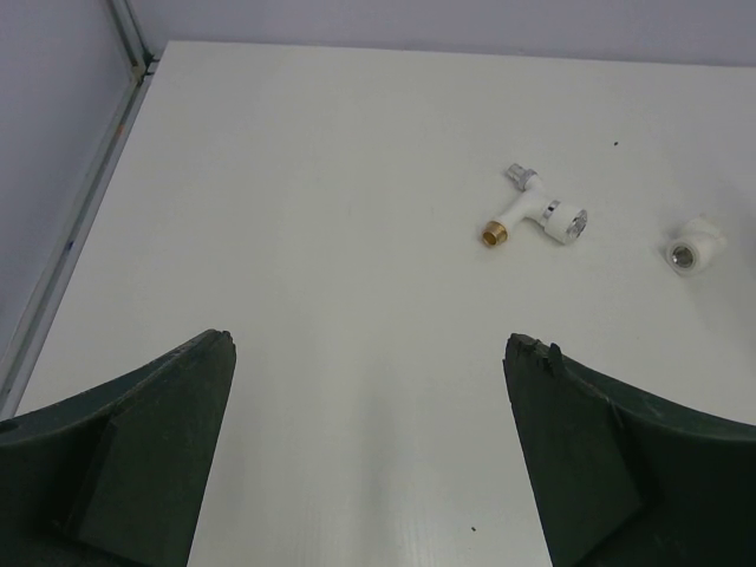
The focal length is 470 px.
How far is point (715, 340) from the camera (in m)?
0.419
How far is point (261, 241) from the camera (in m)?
0.449
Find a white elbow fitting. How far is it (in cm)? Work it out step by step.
Pixel: (562, 221)
Edges: (508, 207), (579, 234)
Size in pixels = sqrt((579 - 508)^2 + (234 - 207)^2) = 76 px
Physical size ≈ 7.5 cm
Depth = focal length * physical size / size in pixels = 470 * 7.5 / 76 = 46.4 cm
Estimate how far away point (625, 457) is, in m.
0.080
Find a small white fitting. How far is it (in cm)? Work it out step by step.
Pixel: (689, 254)
Edges: (672, 268), (715, 226)
Size in pixels = sqrt((715 - 672)^2 + (268 - 226)^2) = 60 px
Physical size ≈ 5.6 cm
Depth = focal length * physical size / size in pixels = 470 * 5.6 / 60 = 43.9 cm
